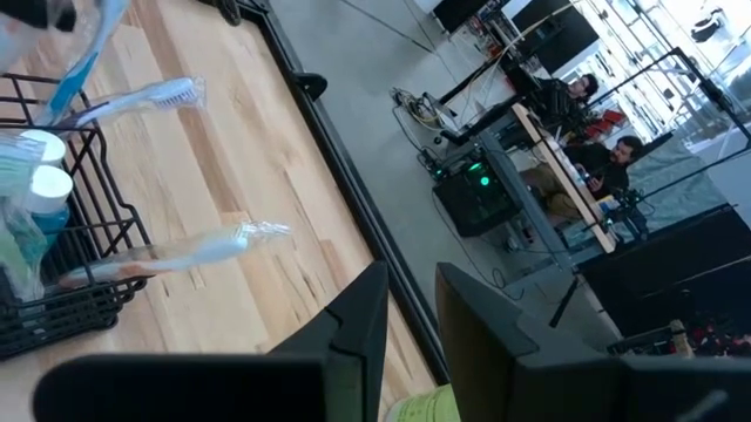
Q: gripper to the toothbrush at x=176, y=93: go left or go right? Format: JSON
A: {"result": "left"}
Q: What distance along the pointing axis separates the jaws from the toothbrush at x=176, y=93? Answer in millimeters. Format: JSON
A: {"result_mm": 176}
